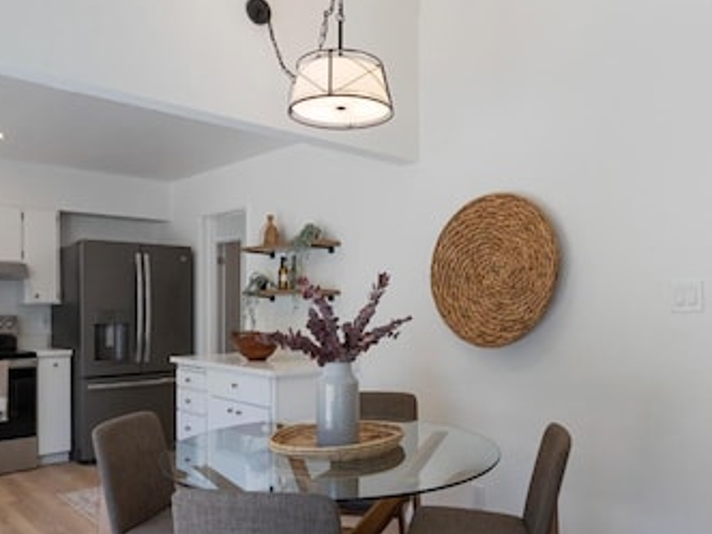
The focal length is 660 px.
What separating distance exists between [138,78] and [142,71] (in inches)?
1.4

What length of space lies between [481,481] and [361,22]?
2.34 meters

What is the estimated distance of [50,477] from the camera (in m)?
4.75

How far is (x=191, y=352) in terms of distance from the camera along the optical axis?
5632 millimetres

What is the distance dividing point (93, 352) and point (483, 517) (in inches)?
151

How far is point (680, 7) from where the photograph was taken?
2511 mm

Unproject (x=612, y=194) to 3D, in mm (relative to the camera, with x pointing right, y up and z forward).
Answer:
(1061, 297, 2696)

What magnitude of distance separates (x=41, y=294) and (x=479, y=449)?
4189 millimetres

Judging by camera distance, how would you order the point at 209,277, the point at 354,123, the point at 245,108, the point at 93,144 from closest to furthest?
the point at 354,123
the point at 245,108
the point at 93,144
the point at 209,277

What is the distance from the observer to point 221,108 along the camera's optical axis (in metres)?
2.90

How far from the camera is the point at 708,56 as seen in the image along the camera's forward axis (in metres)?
2.43

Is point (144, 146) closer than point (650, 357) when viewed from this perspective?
No

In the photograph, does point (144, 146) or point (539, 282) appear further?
point (144, 146)

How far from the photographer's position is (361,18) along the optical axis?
3.36 meters

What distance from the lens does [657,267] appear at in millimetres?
2541

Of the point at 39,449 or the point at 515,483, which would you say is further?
the point at 39,449

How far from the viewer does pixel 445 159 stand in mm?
3421

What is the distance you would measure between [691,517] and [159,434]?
2074 mm

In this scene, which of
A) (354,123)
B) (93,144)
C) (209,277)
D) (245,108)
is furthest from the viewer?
(209,277)

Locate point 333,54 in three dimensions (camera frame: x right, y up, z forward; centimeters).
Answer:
(-7, 68, 220)

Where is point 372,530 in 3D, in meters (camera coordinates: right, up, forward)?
(0.06, -0.93, 2.28)

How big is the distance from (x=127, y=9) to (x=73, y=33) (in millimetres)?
237

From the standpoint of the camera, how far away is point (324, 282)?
428 cm
